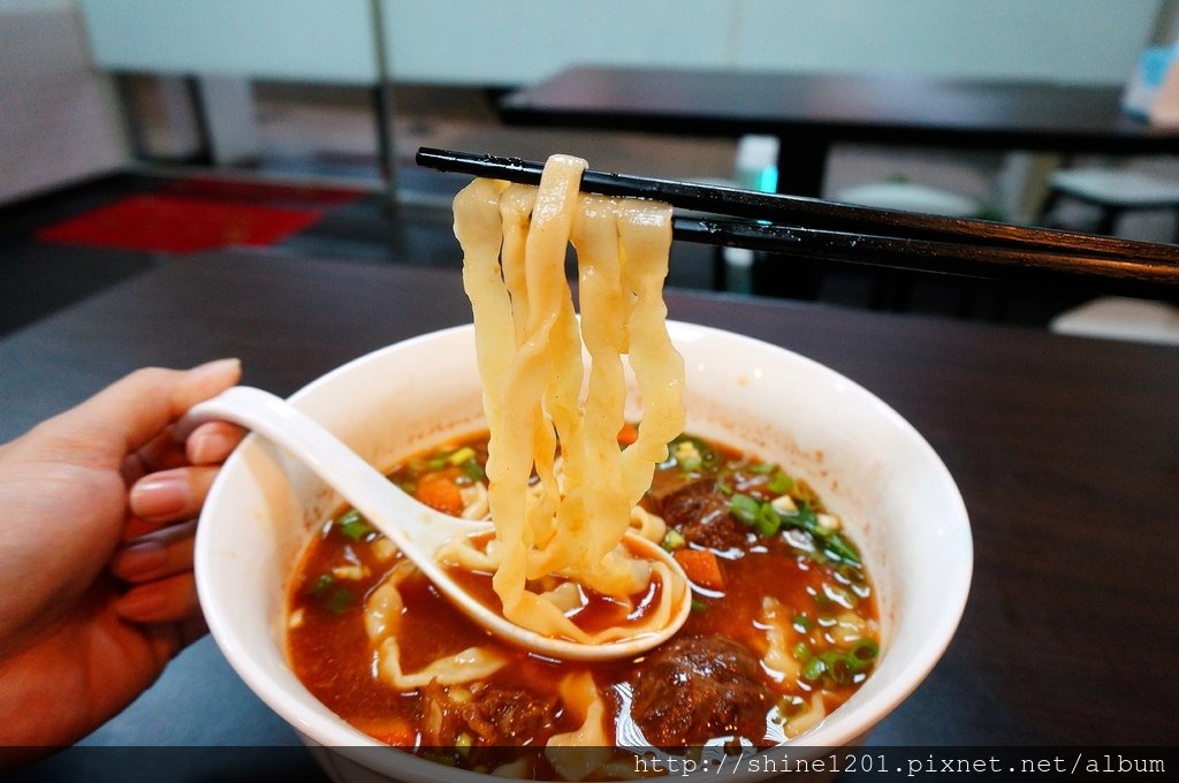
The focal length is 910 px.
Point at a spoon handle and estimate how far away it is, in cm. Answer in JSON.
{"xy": [333, 466], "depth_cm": 28.7}
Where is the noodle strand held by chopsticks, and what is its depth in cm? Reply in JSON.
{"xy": [556, 382], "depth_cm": 26.9}
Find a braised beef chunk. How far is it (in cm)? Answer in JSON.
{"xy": [699, 692], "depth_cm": 24.6}
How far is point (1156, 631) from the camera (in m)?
0.283
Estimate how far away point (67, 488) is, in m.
0.284
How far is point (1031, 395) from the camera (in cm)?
40.3
